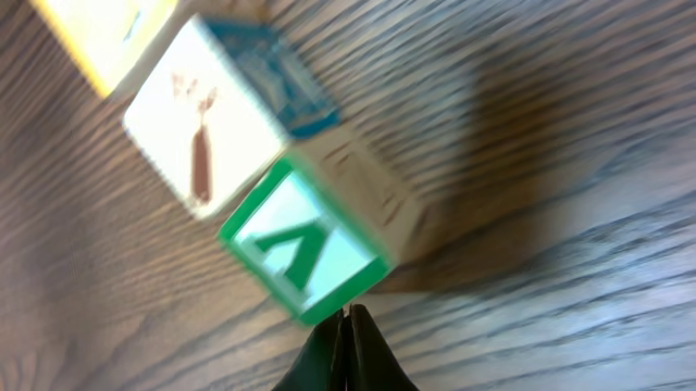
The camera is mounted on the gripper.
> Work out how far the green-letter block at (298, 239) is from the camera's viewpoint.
approx. 7.2 centimetres
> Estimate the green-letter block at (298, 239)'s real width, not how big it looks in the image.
approx. 3.0 centimetres
